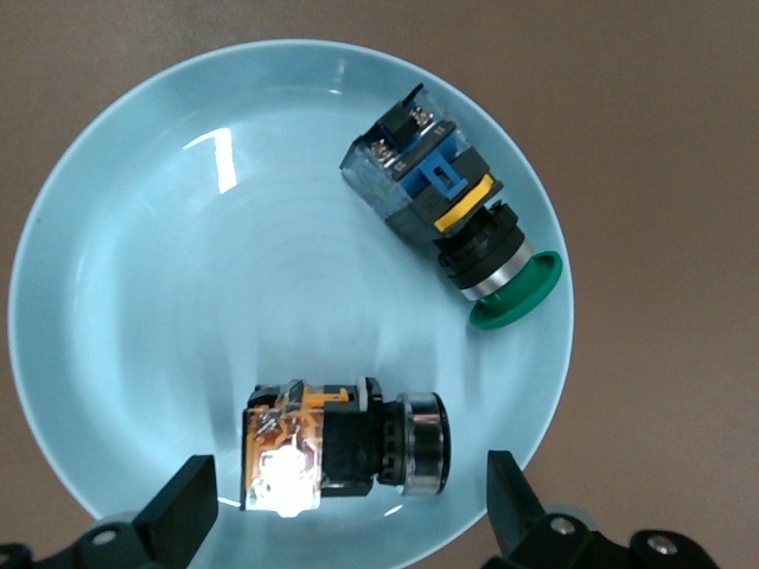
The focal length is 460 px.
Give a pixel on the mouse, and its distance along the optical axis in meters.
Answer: I'd need a view that shows the mouse, and this one doesn't.
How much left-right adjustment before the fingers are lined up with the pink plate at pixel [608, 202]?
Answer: I can't find the pink plate in this picture.
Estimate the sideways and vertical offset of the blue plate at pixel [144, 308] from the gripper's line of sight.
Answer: 0.073 meters to the left and 0.056 meters up.
